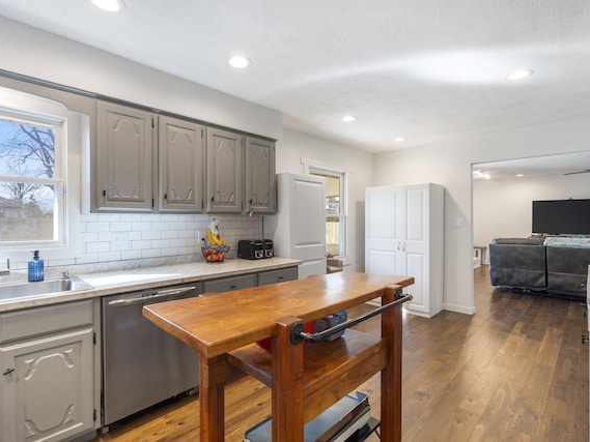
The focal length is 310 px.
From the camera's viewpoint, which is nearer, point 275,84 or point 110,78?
point 110,78

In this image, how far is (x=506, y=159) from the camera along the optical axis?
4105mm

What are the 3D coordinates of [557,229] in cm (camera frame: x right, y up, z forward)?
(653, -21, 764)

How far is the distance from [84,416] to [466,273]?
4.44 meters

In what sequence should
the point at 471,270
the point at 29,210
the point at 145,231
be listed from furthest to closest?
the point at 471,270 → the point at 145,231 → the point at 29,210

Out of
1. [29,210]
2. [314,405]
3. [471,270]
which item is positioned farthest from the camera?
[471,270]

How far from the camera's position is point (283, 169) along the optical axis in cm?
399

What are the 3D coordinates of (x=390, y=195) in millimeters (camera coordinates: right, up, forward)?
(1409, 383, 4565)

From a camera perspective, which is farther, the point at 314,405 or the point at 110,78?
the point at 110,78

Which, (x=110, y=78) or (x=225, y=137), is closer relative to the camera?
(x=110, y=78)

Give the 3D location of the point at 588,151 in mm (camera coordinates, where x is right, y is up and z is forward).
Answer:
(3464, 820, 3615)

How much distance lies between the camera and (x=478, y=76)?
2590 mm

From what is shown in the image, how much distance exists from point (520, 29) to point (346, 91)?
1.35m

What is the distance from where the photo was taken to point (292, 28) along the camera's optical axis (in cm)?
197

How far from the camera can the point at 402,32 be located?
199 centimetres

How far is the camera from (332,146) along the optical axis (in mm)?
4726

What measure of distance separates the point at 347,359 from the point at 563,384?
2.43 meters

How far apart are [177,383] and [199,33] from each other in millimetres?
2422

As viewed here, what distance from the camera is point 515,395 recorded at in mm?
2330

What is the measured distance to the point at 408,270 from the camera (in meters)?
4.39

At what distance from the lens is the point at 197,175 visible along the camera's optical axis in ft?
9.02

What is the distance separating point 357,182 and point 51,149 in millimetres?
4015

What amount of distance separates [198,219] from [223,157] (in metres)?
0.66
